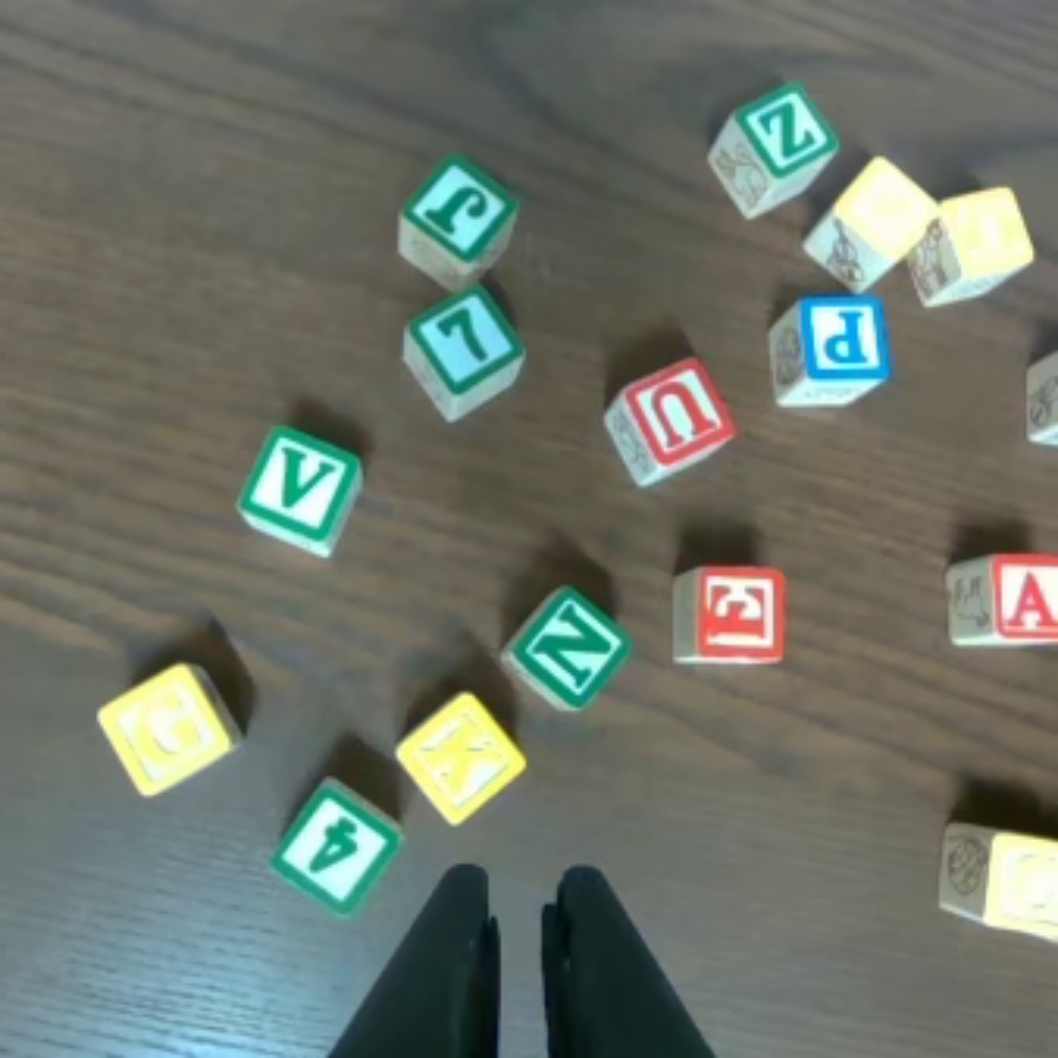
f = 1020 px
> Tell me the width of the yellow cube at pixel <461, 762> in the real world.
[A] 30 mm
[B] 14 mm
A
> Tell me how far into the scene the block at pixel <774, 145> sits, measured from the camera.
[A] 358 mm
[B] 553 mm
A
